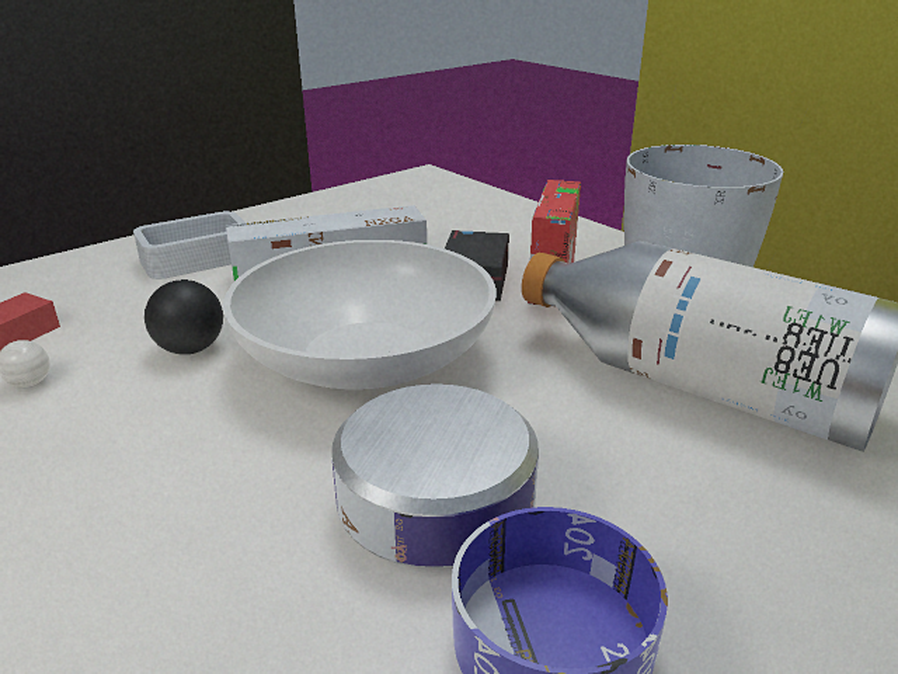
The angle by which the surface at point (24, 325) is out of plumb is 0 degrees.
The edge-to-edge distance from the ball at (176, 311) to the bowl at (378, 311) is 13mm.
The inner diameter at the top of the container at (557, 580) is 66mm.
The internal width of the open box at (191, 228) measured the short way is 38mm.
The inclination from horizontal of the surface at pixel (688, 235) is 85 degrees.
